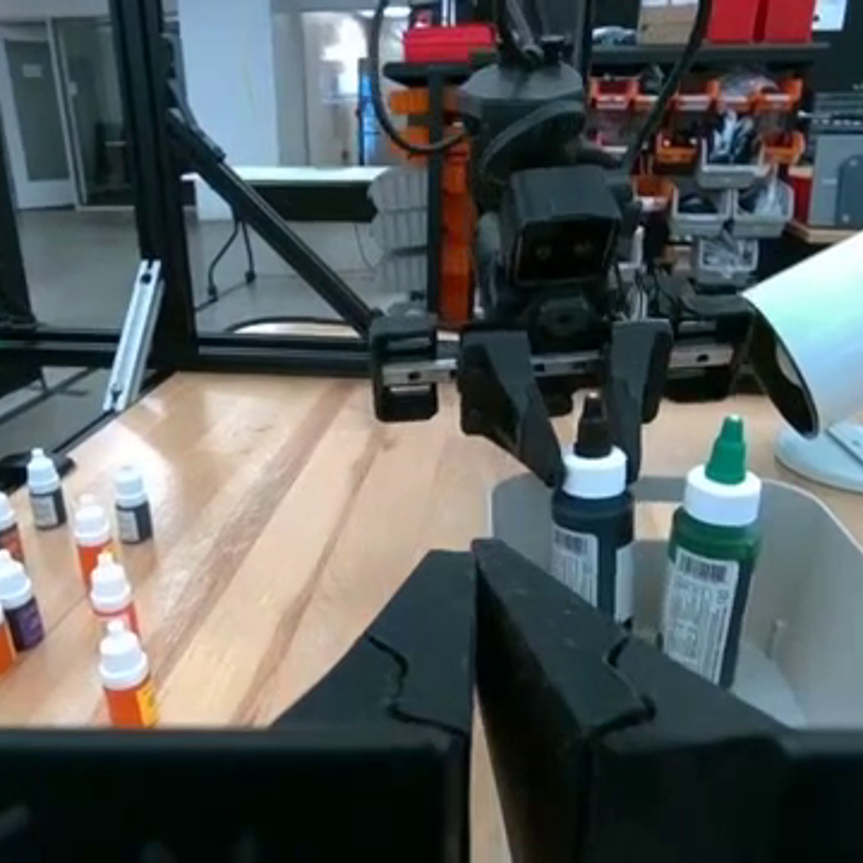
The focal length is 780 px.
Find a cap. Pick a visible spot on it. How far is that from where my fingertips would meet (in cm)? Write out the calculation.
Where the fingertips would meet: pixel (469, 567), depth ~ 10.9 cm
Cap: pixel (121, 655), depth ~ 30.6 cm
Ahead = object depth - fingertip depth = 30.6 - 10.9 = 19.7 cm
Right of the fingertips ~ -11.8 cm
Down from the fingertips ~ 6.9 cm
Total distance = sqrt(ahead**2 + right**2 + down**2) = sqrt(19.7**2 + (-11.8)**2 + 6.9**2) = 24.0 cm
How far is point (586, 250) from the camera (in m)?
0.357
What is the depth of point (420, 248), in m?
2.694
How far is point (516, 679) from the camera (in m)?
0.079
